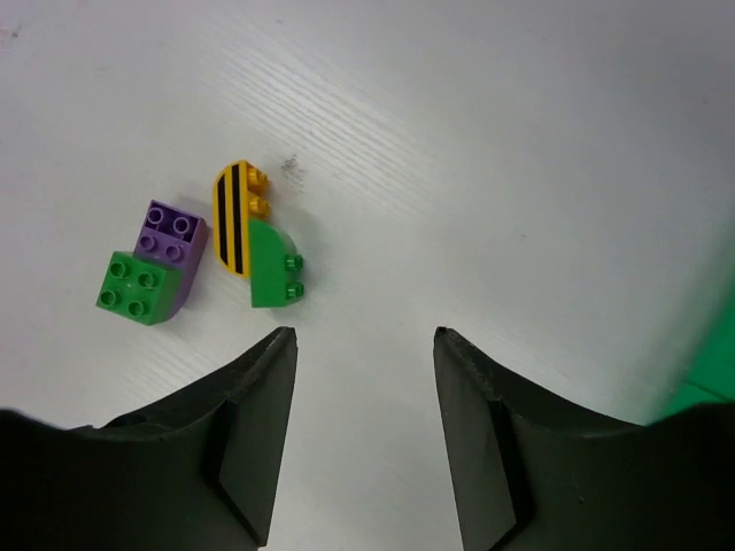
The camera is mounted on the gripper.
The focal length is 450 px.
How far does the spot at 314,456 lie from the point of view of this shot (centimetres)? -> It's about 27 centimetres away.
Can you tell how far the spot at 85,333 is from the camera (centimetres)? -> It's roughly 28 centimetres from the lens.
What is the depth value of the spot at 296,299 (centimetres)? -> Looks like 25 centimetres.
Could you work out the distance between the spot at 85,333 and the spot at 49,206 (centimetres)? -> About 8 centimetres apart.
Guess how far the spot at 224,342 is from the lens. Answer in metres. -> Its depth is about 0.27 metres.
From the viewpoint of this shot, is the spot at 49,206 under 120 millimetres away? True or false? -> False
